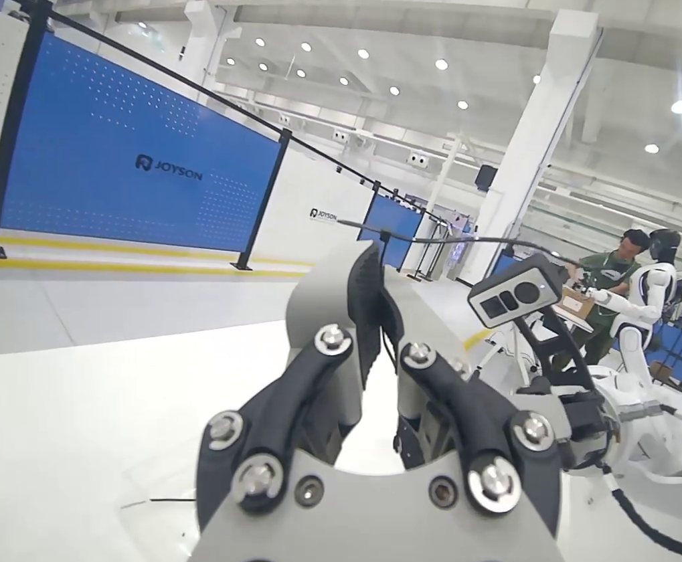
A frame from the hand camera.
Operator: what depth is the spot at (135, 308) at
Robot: The depth is 164.1 cm.
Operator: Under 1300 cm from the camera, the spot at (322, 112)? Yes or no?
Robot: Yes
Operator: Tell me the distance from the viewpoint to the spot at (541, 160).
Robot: 435.9 cm, roughly.
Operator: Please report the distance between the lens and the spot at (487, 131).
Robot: Close to 579.1 cm.
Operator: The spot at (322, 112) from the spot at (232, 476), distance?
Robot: roughly 677.5 cm
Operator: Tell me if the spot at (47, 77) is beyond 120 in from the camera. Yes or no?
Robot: No
